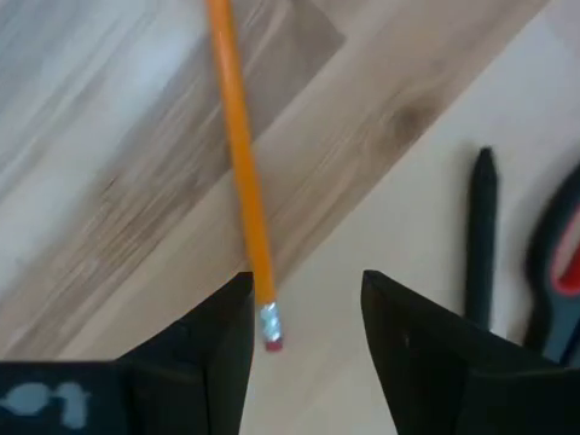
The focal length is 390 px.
Input: Estimate depth: the loose orange pencil located at (242, 169).
Output: 5.3 inches
Input: How do point (407, 370) and point (543, 54) compare, which is closer to the camera?
Output: point (407, 370)
Input: Distance of the black pen located at (481, 248) from the lens?
Output: 6.0 inches
Input: Straight-line distance, the black pen located at (481, 248) to the loose orange pencil located at (242, 169)?
Output: 3.8 inches
Input: From this vantage point, how far off is point (468, 293)?
Output: 6.2 inches
Input: Depth estimate for point (352, 318), please.
Output: 6.1 inches
Input: Depth of point (568, 29) from the viewer?
Output: 5.8 inches
